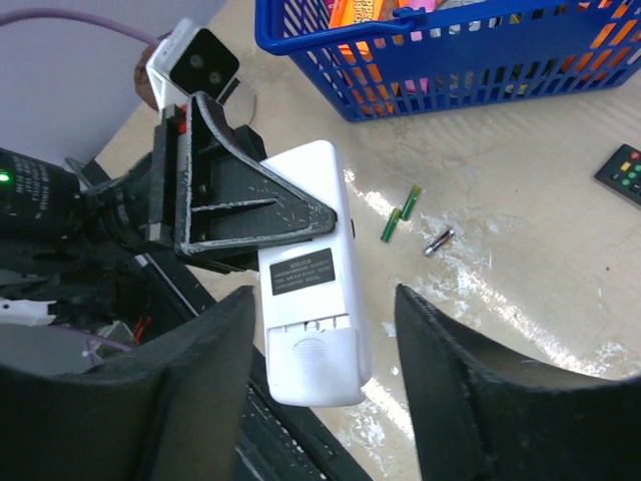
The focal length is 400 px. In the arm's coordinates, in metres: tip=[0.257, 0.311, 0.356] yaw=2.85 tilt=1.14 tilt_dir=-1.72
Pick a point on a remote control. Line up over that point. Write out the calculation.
Remote control: pixel (619, 174)
Where the gripper would land: (351, 304)
Gap right in the image ≈ 0.229 m
Gap up in the image ≈ 0.158 m
Image right, in the arm's axes = (cos(yaw), sin(yaw)) = (cos(2.85), sin(2.85)) = (-0.958, 0.287)
Image up, in the arm's axes = (-sin(yaw), cos(yaw)) = (-0.287, -0.958)
Move = gap right × image right + gap up × image up = 0.229 × (-0.958, 0.287) + 0.158 × (-0.287, -0.958) = (-0.265, -0.086) m
New position = tip + move = (0.257, 0.311) + (-0.265, -0.086) = (-0.008, 0.225) m
Distance to move = √((-0.265)² + (-0.086)²) = 0.279 m
Already lined up (within 0.02 m)? 0.279 ≥ 0.02, so no
